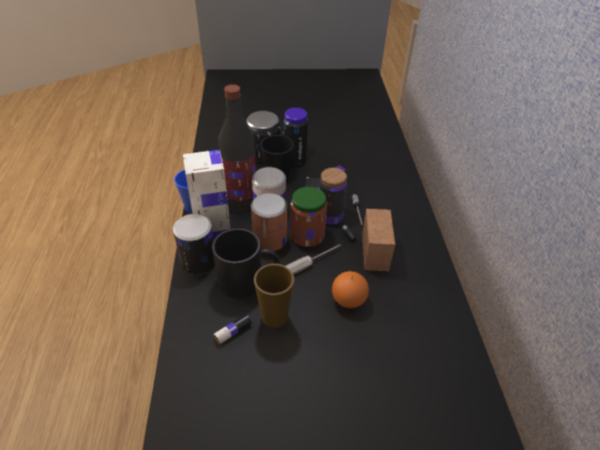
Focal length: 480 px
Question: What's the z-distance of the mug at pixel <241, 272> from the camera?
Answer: 35.2 inches

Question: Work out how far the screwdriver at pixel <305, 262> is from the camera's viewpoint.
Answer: 39.1 inches

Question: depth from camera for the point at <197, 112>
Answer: 106.8 inches

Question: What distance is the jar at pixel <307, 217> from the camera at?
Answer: 38.7 inches

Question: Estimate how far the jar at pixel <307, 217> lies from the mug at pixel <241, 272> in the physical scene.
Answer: 7.3 inches

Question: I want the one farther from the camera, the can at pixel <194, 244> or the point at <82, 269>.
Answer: the point at <82, 269>

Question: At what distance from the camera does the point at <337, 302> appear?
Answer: 36.2 inches

